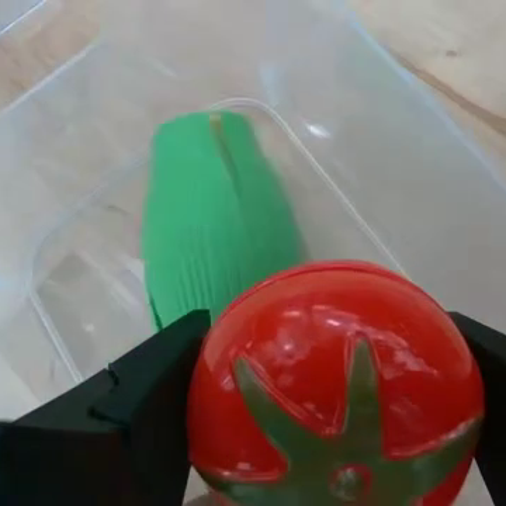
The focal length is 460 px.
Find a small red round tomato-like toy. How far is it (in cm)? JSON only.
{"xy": [336, 401], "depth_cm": 6.5}
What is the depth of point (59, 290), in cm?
17.4
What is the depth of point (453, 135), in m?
0.164
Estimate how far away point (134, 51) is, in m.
0.192
